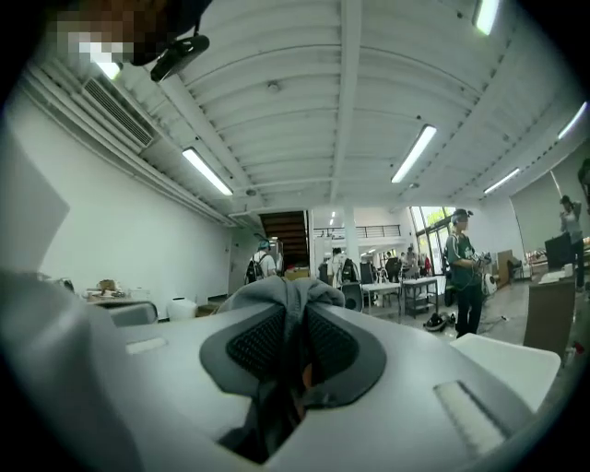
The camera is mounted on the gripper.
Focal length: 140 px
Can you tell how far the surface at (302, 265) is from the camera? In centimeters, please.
Approx. 392.8 cm

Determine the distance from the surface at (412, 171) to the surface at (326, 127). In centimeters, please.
Approx. 200.6 cm

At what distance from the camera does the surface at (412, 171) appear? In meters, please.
Approx. 2.168 m

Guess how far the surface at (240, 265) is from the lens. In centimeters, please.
Approx. 442.4 cm

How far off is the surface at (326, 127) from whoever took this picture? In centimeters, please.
Approx. 155.1 cm

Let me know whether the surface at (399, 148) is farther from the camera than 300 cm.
No

